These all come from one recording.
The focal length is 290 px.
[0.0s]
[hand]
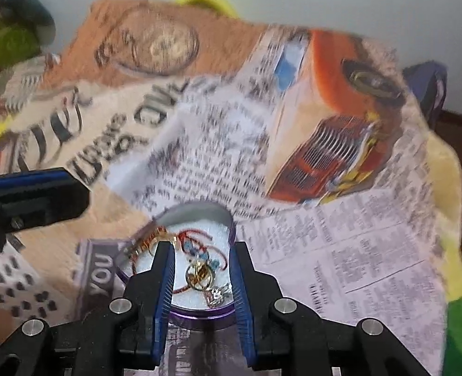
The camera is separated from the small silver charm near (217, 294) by 0.19 meters.
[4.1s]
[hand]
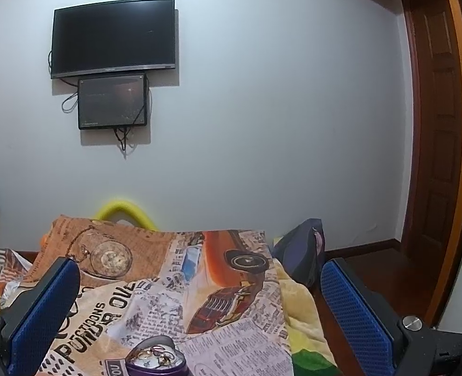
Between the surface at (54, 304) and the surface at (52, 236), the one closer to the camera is the surface at (54, 304).
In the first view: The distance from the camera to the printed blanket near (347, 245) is 0.24 meters.
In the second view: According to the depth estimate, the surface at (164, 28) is 1.40 meters from the camera.
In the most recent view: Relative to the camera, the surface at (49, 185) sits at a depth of 1.51 meters.
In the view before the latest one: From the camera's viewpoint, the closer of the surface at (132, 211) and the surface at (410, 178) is the surface at (132, 211).
